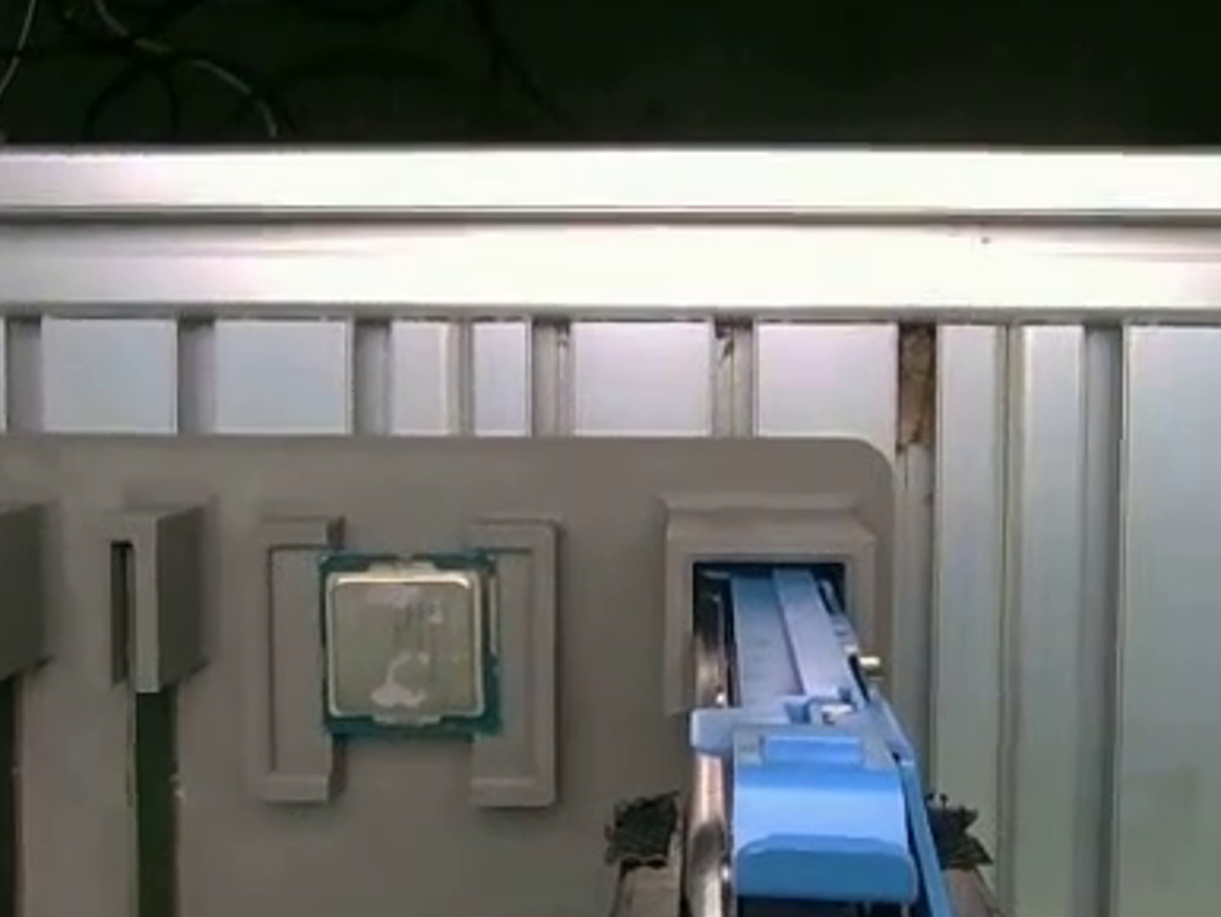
To push the disk out of the shot without it ever being centred, should the camera turn right or left?
Answer:
left
If the robot clears objects from left to right in the image, which does it pick first, the square chip at x=406, y=643 or the disk?
Answer:
the square chip
If depth is the z coordinate along the optical axis, pointing away from the lens, is the depth of the disk higher than that of the square chip at x=406, y=643?
Answer:
no
In a depth map where nearer surfaces are rendered brighter, which of the disk or the square chip at x=406, y=643 would appear darker?
Answer:
the square chip
